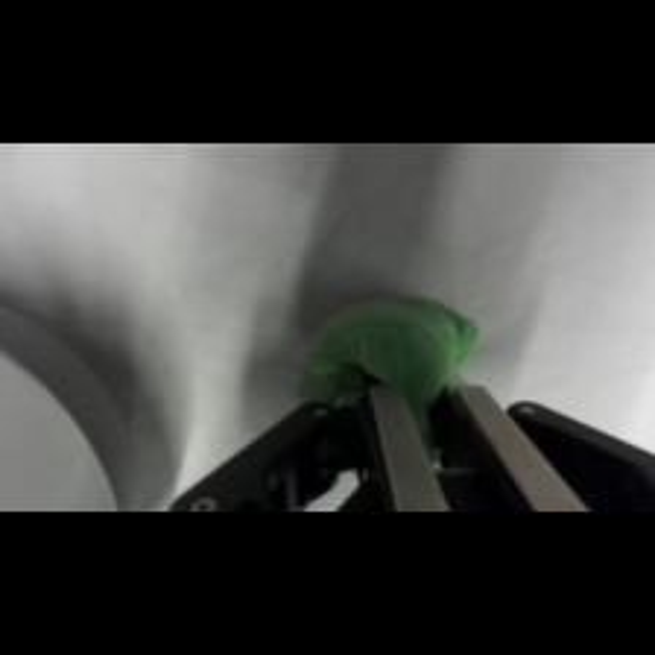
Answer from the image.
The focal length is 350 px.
Query: What depth would a depth sensor at the camera report for the point @ (393, 352)? Give it in centimeters. Tell me briefly.
Result: It's roughly 12.9 centimeters from the lens.
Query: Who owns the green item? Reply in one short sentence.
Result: I can't tell who owns it from a photo.
Query: Please tell me the depth of the point @ (65, 381) as seen from the camera. Give it in centimeters. Tell me briefly.
Result: The depth is 11.8 centimeters.
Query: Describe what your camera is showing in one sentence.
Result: My gripper's jaws are at a soft-looking green item above a pale, shadowed surface, with part of a round white object at the left edge.
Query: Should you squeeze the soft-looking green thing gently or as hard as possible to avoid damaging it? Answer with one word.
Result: Gently
